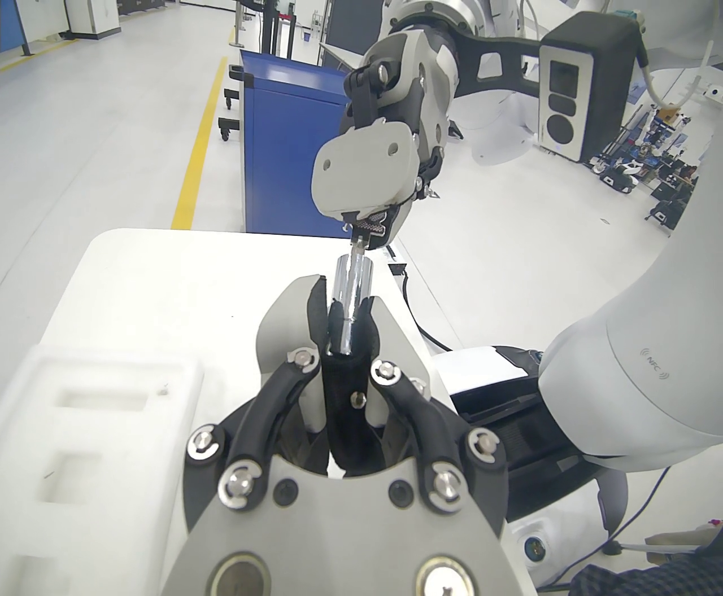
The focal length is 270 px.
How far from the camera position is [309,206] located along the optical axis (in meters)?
1.19

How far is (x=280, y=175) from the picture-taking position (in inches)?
41.44

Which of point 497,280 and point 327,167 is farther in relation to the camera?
point 497,280

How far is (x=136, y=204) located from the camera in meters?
1.49

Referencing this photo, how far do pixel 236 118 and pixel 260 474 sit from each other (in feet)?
11.21

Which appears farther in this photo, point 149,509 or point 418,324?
point 418,324

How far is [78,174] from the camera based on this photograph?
155.0 cm

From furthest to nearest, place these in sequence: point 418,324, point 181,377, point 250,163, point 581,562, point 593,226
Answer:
1. point 593,226
2. point 418,324
3. point 250,163
4. point 581,562
5. point 181,377

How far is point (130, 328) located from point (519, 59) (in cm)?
52.9

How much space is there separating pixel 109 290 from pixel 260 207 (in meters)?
0.81

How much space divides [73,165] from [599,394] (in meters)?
2.65

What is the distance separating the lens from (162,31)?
4513 millimetres

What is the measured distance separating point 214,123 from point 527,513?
3306mm

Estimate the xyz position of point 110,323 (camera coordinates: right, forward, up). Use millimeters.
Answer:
(-354, 390, -31)

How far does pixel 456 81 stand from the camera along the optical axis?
175 millimetres

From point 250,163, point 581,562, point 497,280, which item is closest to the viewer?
point 581,562

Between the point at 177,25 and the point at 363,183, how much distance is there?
827.8 cm

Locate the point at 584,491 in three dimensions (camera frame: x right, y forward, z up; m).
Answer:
(0.602, 0.625, -0.478)

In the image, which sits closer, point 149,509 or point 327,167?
point 327,167

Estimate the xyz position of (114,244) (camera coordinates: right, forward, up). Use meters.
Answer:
(-0.441, 0.491, 0.111)

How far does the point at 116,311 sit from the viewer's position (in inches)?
15.88

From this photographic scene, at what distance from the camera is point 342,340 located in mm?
111

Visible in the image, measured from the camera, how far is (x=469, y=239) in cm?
225.0
